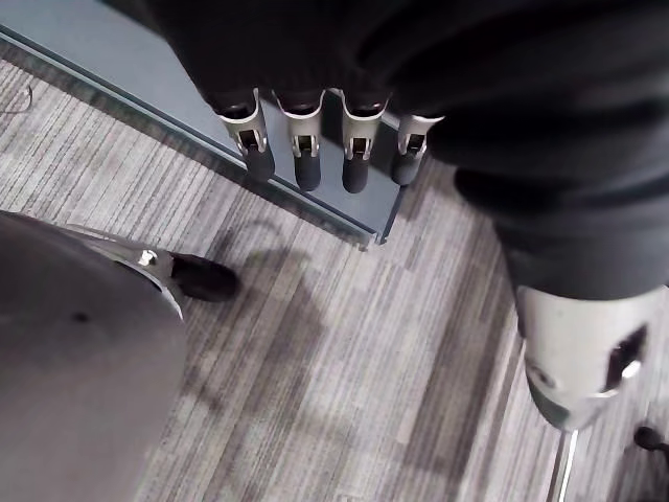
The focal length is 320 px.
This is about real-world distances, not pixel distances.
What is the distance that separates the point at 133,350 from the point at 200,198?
0.43 m

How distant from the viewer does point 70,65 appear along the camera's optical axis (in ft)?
1.28

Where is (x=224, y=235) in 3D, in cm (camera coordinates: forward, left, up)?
(56.8, 21.5, 4.4)

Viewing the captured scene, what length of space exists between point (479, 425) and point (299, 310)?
501 mm

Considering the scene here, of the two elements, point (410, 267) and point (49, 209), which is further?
point (410, 267)

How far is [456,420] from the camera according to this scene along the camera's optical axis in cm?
70.7

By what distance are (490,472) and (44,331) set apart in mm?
885

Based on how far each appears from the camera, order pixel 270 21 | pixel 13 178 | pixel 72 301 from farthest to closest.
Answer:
pixel 13 178 → pixel 72 301 → pixel 270 21

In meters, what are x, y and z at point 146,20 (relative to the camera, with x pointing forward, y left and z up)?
(0.425, 0.265, 0.322)

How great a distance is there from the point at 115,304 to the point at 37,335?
2.10 inches

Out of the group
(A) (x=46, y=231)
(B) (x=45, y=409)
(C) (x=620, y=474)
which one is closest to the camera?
(B) (x=45, y=409)

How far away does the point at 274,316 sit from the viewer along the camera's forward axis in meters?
0.59

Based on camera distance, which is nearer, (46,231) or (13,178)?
(46,231)

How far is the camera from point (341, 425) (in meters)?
0.62

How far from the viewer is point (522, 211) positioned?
0.227 ft

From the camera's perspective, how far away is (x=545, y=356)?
0.10 metres

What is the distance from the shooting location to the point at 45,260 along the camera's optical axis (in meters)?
0.15

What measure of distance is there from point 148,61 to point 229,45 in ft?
1.54

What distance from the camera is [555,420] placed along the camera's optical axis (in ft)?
0.40

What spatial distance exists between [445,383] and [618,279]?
0.71 metres

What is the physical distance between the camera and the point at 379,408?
2.121 ft

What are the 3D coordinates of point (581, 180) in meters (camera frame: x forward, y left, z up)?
(0.058, -0.043, 0.015)
